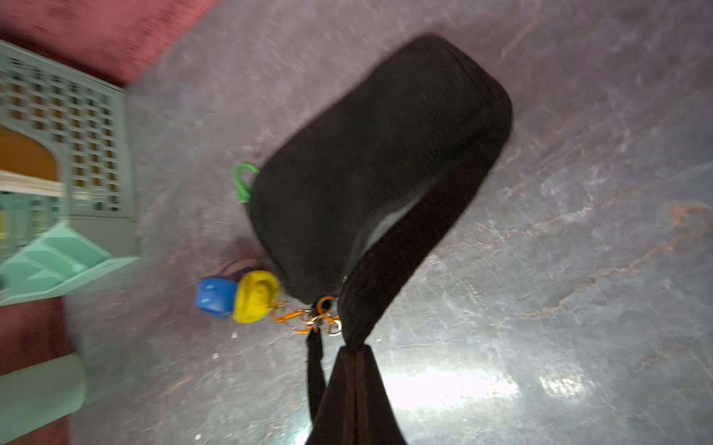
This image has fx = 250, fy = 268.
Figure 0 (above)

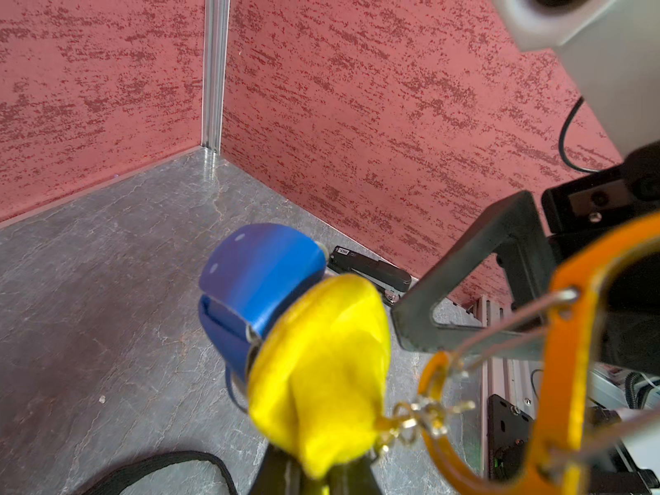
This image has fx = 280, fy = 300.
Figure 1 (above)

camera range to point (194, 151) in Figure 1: 61.5 cm.
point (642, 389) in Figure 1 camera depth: 55.1 cm.
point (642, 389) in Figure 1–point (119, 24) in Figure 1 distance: 106.7 cm.
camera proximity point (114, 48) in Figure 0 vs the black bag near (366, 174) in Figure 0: The black bag near (366, 174) in Figure 0.
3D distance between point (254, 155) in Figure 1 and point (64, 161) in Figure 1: 36.1 cm.
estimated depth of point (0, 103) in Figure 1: 32.3 cm.
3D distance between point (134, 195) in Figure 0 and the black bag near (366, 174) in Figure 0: 46.9 cm.
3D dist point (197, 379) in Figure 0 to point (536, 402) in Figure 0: 41.8 cm.
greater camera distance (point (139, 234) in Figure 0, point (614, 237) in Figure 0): Point (139, 234) in Figure 0.
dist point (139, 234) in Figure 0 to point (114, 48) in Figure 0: 32.0 cm.
